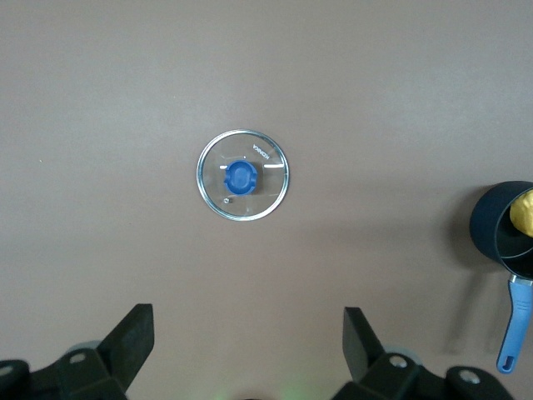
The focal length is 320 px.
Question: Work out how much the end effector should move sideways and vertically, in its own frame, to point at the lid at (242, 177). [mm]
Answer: Left 36 mm, up 73 mm.

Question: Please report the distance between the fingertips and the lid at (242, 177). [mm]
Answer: 409 mm.

